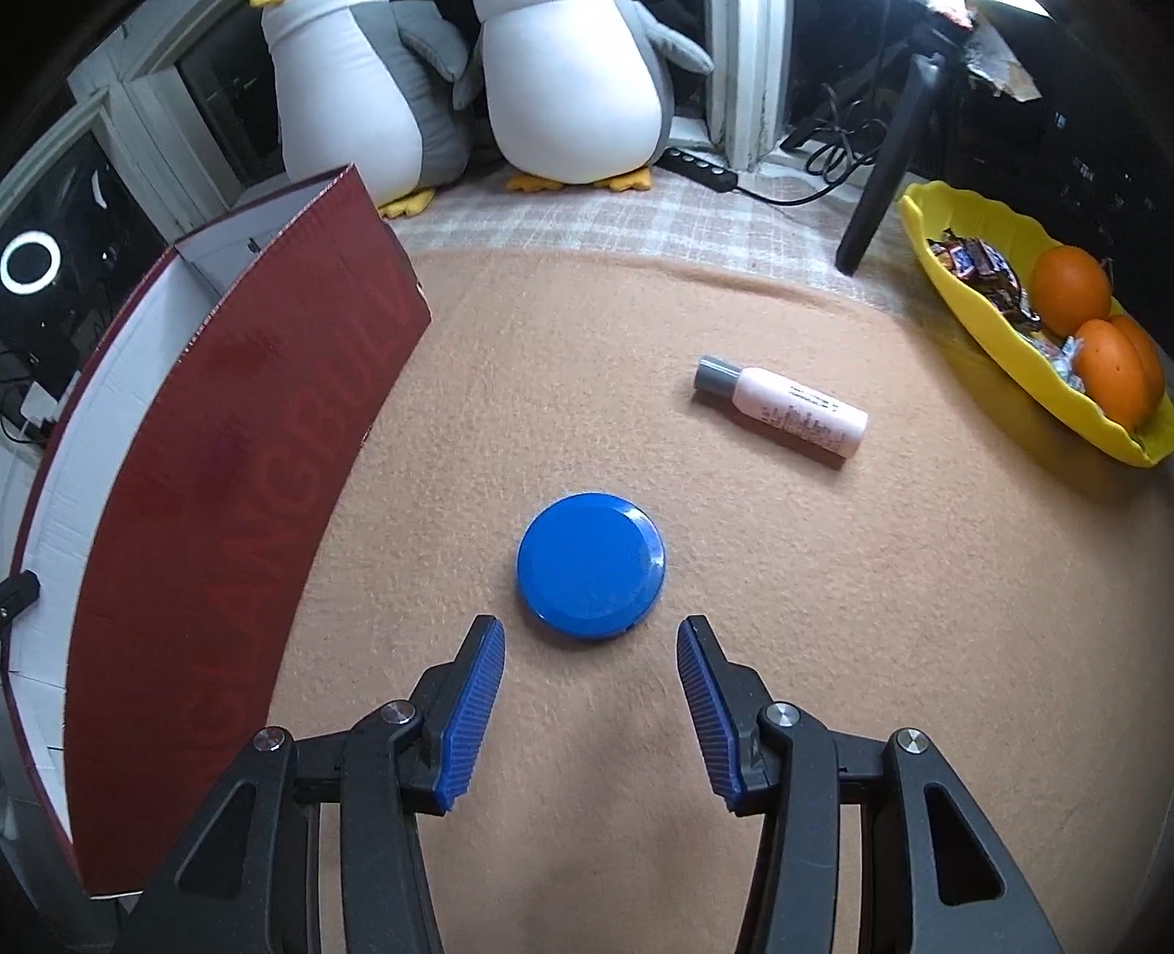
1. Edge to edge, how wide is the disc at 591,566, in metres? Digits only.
0.049
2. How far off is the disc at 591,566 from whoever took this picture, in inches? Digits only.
5.8
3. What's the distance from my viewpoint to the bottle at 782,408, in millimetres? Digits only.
159
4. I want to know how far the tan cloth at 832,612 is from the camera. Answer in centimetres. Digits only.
14.4
